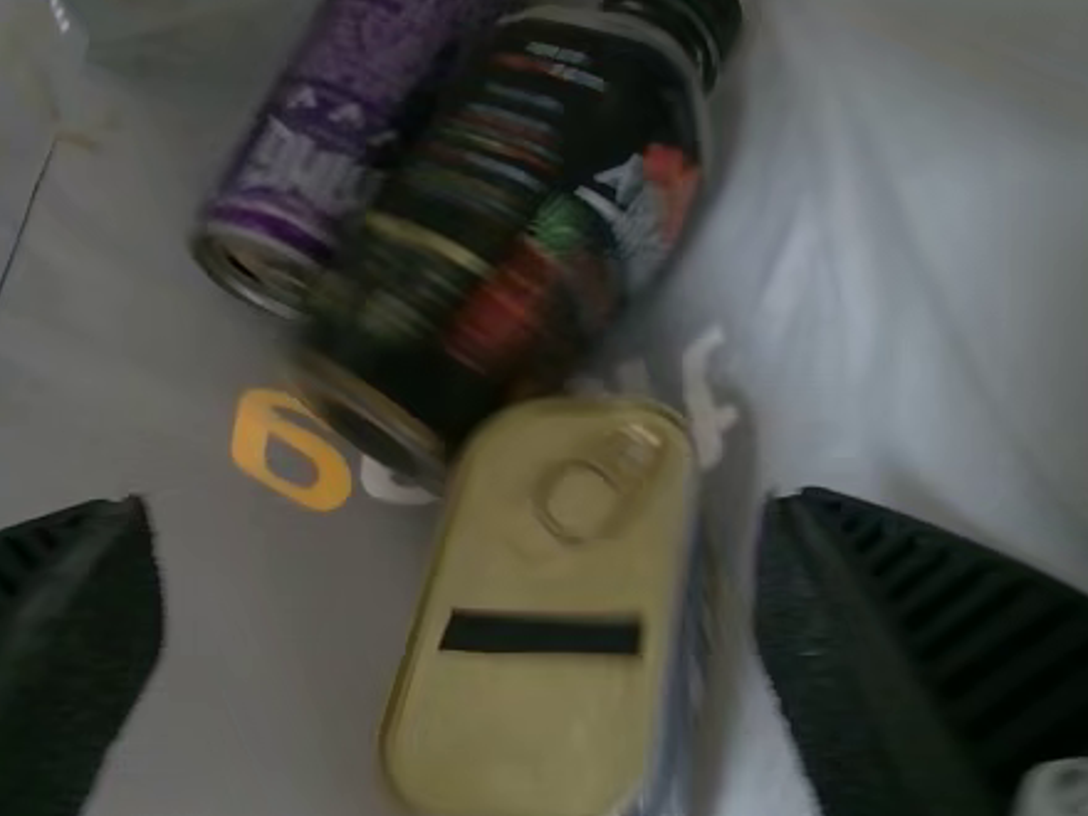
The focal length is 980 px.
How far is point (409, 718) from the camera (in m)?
0.210
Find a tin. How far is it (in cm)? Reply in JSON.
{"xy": [542, 705], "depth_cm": 20.5}
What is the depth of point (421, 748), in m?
0.206
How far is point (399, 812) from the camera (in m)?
0.243
